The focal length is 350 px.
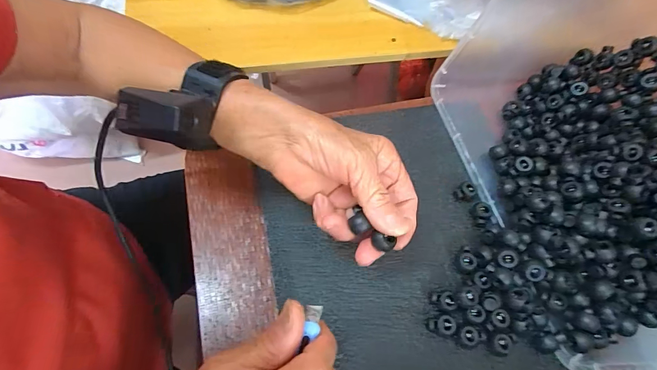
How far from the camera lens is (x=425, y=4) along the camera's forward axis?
1.436ft

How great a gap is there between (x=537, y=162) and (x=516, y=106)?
78mm

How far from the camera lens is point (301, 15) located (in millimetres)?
427

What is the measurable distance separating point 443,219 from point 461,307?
0.081 meters

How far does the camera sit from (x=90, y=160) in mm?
889

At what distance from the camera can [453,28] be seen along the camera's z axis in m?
0.417

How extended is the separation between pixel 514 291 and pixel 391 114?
0.663ft

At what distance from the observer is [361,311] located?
282 mm

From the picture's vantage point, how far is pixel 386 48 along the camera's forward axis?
1.373 ft

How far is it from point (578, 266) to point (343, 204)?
19.9 cm

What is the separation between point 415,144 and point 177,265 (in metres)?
0.332

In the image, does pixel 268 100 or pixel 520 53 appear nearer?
pixel 268 100

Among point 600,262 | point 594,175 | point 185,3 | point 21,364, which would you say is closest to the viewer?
point 21,364

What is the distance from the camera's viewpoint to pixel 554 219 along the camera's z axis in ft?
0.928

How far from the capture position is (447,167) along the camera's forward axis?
346 millimetres

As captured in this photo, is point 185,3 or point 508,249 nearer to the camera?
point 508,249

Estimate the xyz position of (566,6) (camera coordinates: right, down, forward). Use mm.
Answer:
(257, -193, 370)

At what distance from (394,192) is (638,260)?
0.191 metres

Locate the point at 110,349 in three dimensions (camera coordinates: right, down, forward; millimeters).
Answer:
(-185, 140, 298)

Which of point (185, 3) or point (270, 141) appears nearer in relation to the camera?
point (270, 141)

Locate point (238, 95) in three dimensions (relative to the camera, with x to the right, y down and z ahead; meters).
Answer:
(-0.066, -0.065, 0.254)

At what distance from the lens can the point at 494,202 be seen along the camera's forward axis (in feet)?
1.054

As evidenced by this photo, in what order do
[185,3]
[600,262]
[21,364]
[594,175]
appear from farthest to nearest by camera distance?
[185,3], [594,175], [600,262], [21,364]
